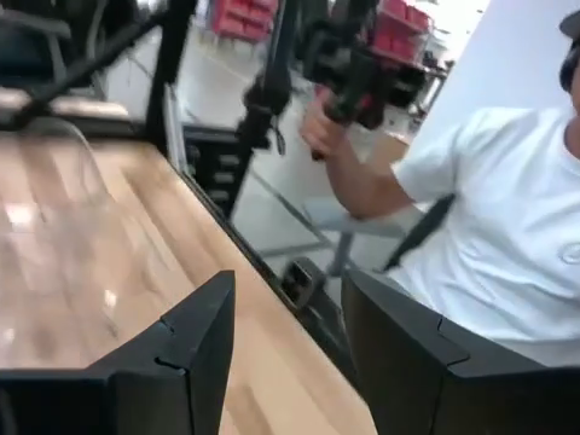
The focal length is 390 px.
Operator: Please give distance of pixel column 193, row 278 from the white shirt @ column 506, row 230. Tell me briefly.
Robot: About 47.2 cm.
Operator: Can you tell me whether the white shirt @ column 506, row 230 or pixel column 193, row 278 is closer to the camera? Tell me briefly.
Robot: The nearer one is pixel column 193, row 278.
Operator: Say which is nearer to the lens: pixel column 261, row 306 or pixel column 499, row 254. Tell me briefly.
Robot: Pixel column 261, row 306 is closer to the camera.
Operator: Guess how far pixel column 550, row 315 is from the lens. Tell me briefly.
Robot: Its depth is about 58.9 cm.
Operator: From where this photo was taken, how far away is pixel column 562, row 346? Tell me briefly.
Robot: 59.5 cm or so.
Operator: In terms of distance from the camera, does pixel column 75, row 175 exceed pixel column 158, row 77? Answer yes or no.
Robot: no
